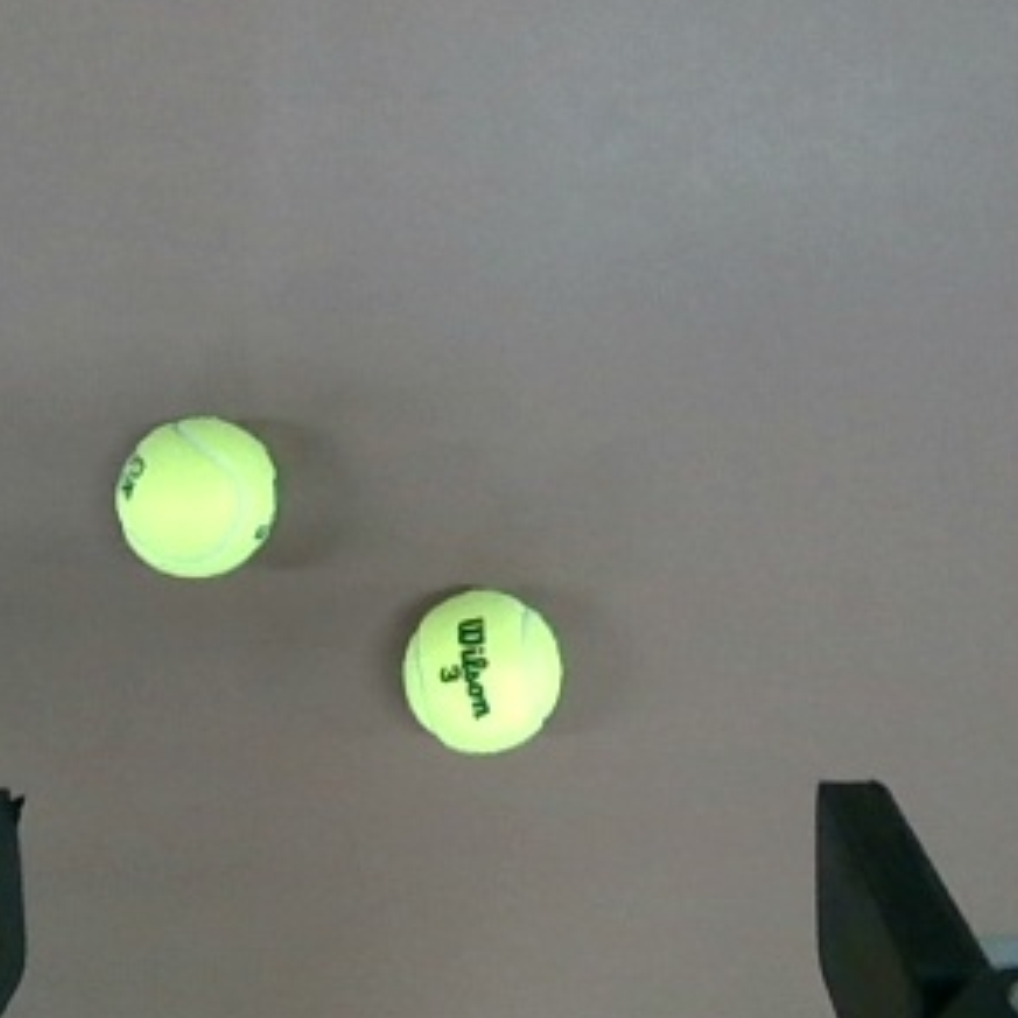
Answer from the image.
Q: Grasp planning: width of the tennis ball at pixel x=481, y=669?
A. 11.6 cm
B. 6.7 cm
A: B
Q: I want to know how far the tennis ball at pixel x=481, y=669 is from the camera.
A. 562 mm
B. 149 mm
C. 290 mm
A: A
